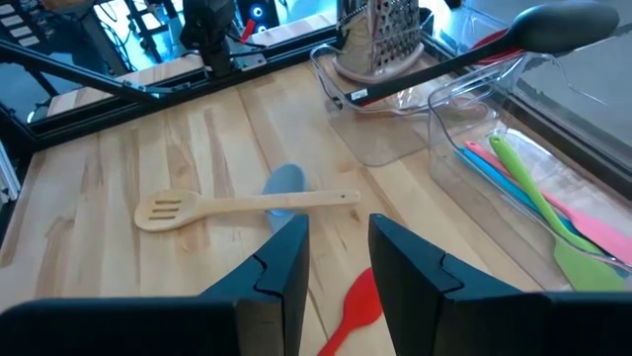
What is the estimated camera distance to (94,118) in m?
0.580

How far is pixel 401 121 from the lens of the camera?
483 mm

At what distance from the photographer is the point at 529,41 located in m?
0.372

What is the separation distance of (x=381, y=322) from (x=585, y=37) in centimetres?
38.9

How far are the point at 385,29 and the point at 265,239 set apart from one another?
0.352 m

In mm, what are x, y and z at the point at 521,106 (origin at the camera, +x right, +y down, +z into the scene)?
(291, -97, 445)

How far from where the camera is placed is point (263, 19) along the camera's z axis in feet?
6.736

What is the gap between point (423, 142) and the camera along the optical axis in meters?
0.447

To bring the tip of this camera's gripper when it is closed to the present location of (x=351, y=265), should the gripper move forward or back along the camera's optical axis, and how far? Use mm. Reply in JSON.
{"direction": "forward", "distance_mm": 236}

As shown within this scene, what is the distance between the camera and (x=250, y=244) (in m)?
0.379

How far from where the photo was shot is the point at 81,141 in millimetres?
563

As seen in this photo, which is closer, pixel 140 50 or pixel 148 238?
pixel 148 238

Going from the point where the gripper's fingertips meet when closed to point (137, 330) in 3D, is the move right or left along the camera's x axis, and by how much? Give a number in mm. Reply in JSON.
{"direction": "left", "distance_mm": 29}

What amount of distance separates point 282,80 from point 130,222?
1.152ft

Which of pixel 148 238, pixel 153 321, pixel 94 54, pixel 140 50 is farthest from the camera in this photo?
pixel 140 50

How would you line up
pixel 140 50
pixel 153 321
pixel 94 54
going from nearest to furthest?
pixel 153 321 → pixel 94 54 → pixel 140 50

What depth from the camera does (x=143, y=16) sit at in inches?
106.25

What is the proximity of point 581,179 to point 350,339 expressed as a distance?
1.066 feet

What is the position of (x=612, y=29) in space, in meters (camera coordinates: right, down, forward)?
(0.345, -0.168, 0.368)

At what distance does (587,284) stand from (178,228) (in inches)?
17.35

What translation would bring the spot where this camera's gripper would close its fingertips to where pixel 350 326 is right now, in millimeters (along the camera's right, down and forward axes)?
(24, 124, 192)

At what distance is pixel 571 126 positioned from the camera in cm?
40.8

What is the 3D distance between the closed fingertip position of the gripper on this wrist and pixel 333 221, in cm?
27.8

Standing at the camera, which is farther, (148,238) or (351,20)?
(351,20)

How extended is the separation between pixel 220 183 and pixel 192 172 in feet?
0.182

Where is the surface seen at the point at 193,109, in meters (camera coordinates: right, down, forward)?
(-0.218, -0.120, 0.580)
